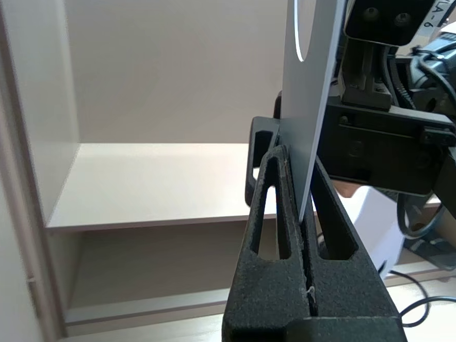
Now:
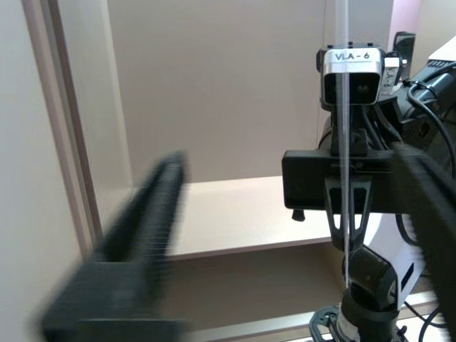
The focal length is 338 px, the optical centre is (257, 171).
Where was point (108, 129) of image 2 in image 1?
[50, 70]
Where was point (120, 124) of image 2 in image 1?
[67, 65]
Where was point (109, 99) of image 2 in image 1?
[53, 33]
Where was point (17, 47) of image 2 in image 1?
out of view
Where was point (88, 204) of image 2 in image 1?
[20, 156]
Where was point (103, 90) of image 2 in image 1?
[46, 21]
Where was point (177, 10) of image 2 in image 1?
out of view
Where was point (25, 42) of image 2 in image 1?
out of view
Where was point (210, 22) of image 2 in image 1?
out of view
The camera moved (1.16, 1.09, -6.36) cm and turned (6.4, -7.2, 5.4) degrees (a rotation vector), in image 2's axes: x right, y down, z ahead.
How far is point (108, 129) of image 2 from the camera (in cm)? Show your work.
Match in image 1: (50, 70)
Lens distortion: small
Corrected for the turn = (50, 70) rotated by (-6.4, 7.2, -5.4) degrees = (102, 131)
Disparity in x = 102 − 108 = -6 px, too small to triangulate
Depth by eye ≈ 98.6 cm
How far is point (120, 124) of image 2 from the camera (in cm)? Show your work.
Match in image 1: (67, 65)
Lens distortion: small
Corrected for the turn = (67, 65) rotated by (-6.4, 7.2, -5.4) degrees = (117, 125)
Disparity in x = 117 − 120 = -3 px, too small to triangulate
Depth by eye ≈ 116.1 cm
